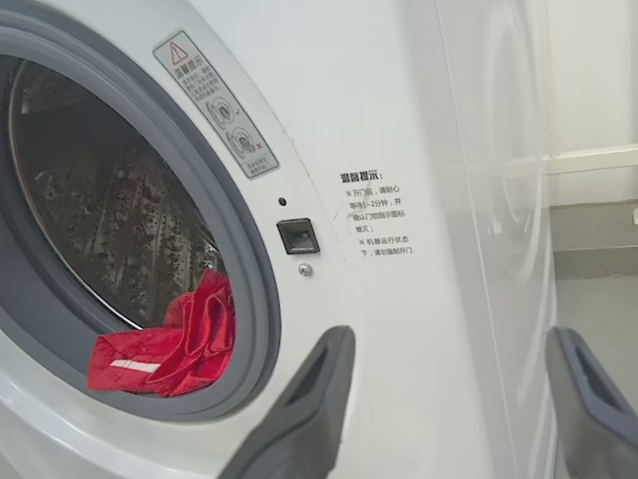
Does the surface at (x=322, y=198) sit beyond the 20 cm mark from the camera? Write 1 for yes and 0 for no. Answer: 1
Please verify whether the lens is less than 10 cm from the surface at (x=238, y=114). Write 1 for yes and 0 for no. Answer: 0
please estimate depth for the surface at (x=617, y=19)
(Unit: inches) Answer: Depth: 27.2 in.
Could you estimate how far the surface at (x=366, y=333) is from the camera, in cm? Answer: That's 26.4 cm.
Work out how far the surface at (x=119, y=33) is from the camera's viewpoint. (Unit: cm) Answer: That's 27.2 cm.
